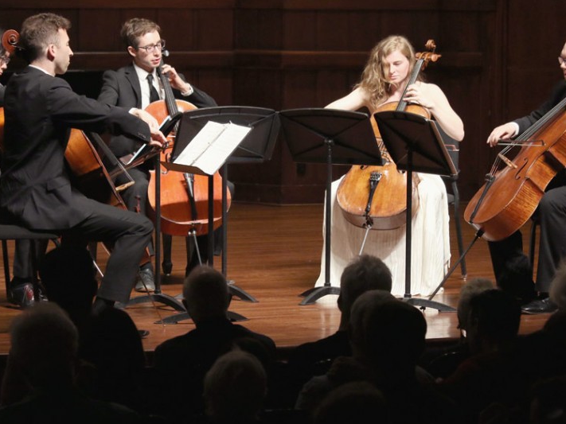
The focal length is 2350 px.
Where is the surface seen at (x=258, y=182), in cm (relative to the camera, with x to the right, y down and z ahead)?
(-19, -23, 1855)

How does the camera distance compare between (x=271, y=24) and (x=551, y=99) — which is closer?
(x=551, y=99)

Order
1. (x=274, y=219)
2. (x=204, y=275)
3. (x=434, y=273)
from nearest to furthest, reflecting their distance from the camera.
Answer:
(x=204, y=275)
(x=434, y=273)
(x=274, y=219)

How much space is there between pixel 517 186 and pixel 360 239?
4.52ft

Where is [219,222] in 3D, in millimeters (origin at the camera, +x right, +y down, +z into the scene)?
(-317, 51, 11687)

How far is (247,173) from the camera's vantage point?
18.6 m

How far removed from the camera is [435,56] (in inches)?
438

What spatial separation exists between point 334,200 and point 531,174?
5.13 ft

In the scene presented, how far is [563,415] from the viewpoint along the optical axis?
185 inches

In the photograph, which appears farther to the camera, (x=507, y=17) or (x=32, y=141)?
(x=507, y=17)

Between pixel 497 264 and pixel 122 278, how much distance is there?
212 cm

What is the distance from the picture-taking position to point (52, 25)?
390 inches

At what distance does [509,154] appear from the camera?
17.3 m

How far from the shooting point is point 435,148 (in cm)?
995

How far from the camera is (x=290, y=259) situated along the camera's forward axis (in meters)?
13.6

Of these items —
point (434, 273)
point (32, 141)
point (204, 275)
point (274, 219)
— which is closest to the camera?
point (204, 275)

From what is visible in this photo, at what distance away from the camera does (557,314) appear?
652cm

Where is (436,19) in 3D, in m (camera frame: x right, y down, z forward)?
(1.22, -1.52, 18.57)

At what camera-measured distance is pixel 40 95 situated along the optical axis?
9.76 metres

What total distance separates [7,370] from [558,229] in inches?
187

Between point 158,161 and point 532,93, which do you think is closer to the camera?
point 158,161

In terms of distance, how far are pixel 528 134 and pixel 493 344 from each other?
4.56 m

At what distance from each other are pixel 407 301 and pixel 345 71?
786cm
